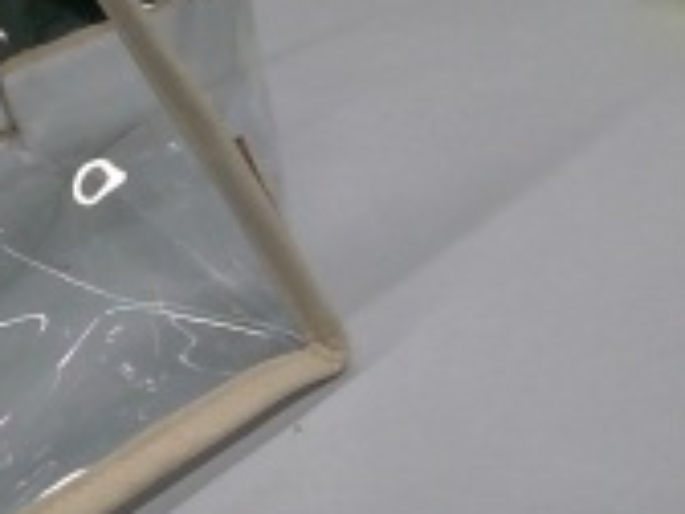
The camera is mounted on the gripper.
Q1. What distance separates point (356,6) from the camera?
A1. 18.6 in

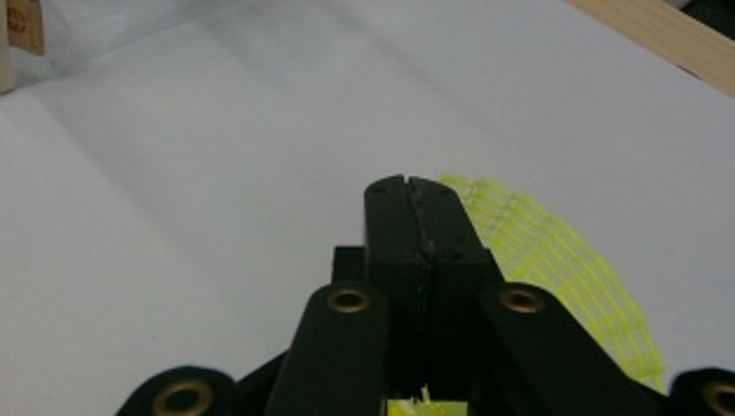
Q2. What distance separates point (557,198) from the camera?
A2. 10.6 in

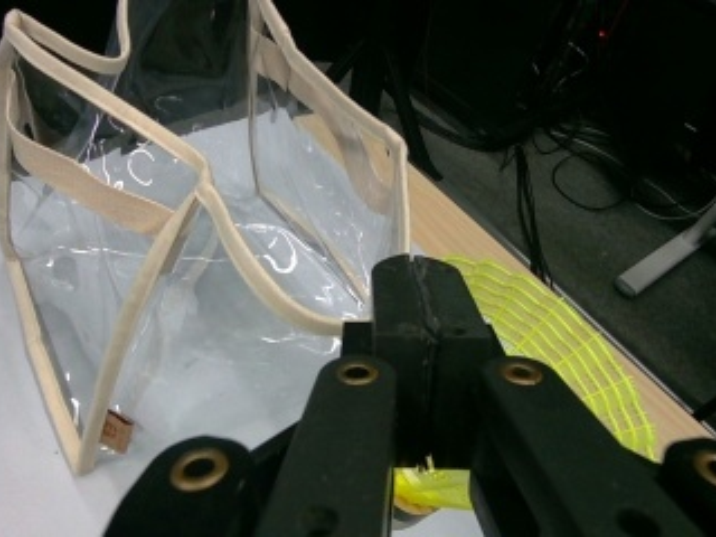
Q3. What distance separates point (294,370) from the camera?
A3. 14.9 in

